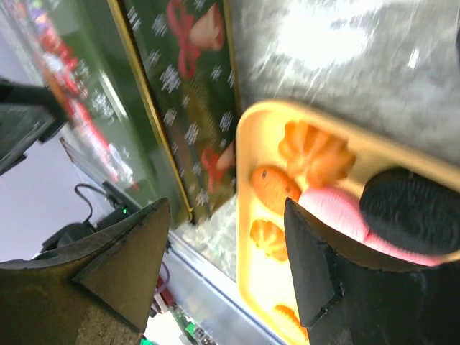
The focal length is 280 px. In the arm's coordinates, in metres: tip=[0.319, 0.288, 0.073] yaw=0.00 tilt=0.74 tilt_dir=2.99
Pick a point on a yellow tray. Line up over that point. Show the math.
Yellow tray: at (264, 280)
Going straight down, the gripper lands at: (282, 158)
Offset right in the picture ≈ -0.003 m
Offset up in the picture ≈ -0.184 m
Picture right, in the arm's axes = (cos(yaw), sin(yaw)) = (cos(0.00), sin(0.00)) = (1.000, 0.000)
Picture up, in the arm's axes = (-sin(yaw), cos(yaw)) = (0.000, 1.000)
Move = offset right · picture right + offset up · picture up = -0.003 · (1.000, 0.000) + (-0.184) · (0.000, 1.000) = (-0.003, -0.184) m
New position = tip + move = (0.319, 0.288) + (-0.003, -0.184) = (0.316, 0.104) m
Distance to move = √((-0.003)² + (-0.184)²) = 0.184 m
Lined up before moving (within 0.02 m)? 0.184 ≥ 0.02, so no
